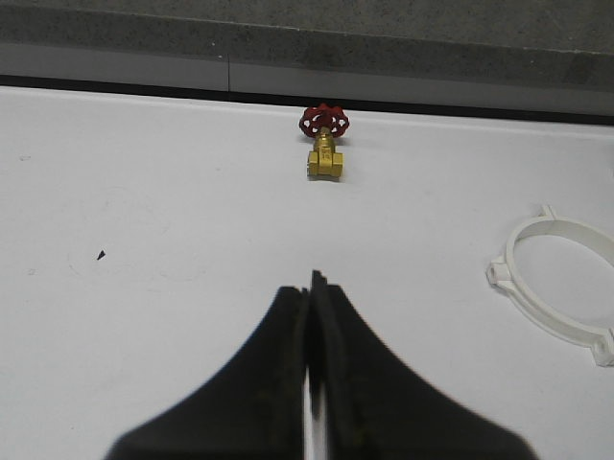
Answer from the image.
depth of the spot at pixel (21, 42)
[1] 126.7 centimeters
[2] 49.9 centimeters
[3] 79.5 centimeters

2

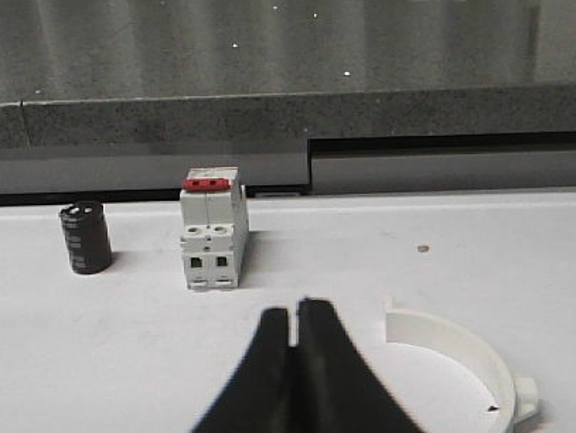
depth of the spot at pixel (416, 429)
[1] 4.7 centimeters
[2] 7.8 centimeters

2

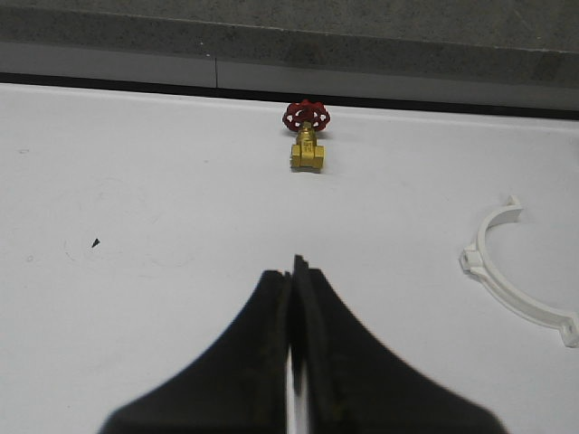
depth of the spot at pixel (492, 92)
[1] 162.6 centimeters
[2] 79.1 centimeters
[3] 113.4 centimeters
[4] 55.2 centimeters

4

